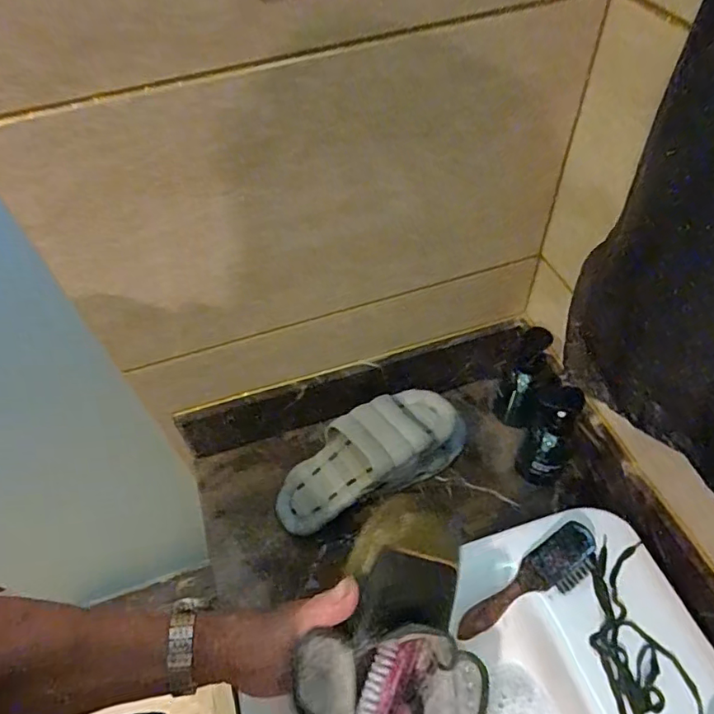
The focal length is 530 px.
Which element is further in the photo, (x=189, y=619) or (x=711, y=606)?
(x=711, y=606)

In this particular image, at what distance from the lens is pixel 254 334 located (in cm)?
68.4

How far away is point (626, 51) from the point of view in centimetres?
56.7

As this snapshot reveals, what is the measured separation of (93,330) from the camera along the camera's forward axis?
1.986 feet

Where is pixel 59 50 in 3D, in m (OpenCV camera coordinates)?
(-0.231, -0.238, 0.414)

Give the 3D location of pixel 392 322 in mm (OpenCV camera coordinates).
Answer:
(51, -49, 761)

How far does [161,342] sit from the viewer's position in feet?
2.107

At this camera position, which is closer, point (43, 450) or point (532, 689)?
point (532, 689)

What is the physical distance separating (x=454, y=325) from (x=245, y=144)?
41.5 cm

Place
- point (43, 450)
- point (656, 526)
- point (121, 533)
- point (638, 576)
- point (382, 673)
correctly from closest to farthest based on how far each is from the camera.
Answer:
point (382, 673) → point (638, 576) → point (656, 526) → point (43, 450) → point (121, 533)

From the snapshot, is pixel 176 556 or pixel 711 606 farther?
pixel 176 556

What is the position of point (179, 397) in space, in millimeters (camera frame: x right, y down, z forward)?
(-240, 55, 722)

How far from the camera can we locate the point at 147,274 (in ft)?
1.891

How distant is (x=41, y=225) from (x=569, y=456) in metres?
0.676

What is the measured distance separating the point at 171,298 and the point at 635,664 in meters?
0.607

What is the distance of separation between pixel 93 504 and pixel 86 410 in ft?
0.541

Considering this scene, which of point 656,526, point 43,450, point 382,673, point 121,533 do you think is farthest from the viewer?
point 121,533

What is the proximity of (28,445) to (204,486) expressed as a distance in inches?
9.42

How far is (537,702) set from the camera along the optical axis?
0.579 meters

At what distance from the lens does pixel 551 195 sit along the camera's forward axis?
686 mm

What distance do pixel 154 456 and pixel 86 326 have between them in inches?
9.38

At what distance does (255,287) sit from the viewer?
650 millimetres

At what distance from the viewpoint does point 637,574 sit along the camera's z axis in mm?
576
